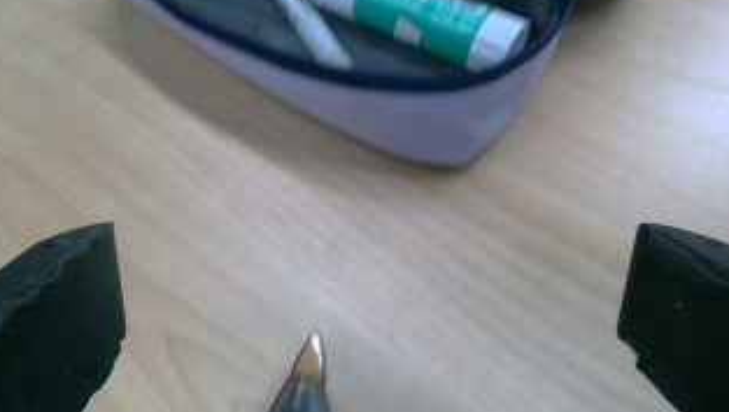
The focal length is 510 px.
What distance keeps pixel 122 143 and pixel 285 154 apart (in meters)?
0.070

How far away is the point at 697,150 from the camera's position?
0.207 m

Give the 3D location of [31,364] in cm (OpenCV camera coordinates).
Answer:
(-4.2, 2.0, 6.0)

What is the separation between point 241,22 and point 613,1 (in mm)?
183

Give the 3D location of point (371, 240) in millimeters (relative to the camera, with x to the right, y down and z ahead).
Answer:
(2, 12, 181)

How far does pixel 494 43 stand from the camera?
200 millimetres

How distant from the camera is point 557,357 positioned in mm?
160

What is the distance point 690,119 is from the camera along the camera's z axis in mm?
215

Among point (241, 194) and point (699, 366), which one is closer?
point (699, 366)

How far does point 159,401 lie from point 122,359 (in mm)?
19

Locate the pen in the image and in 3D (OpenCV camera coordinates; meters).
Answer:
(294, 3), at (-0.033, -0.095, 0.235)

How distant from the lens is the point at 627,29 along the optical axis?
0.248 metres

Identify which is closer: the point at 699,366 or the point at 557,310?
the point at 699,366

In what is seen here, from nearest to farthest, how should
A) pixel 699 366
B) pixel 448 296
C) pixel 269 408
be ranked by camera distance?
pixel 699 366, pixel 269 408, pixel 448 296

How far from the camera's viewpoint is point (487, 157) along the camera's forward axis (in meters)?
0.203

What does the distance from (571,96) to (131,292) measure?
7.57 inches

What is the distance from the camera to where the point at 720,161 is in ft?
0.668

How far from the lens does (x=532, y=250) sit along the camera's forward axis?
7.12 inches

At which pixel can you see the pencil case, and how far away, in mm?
(383,103), 172 mm
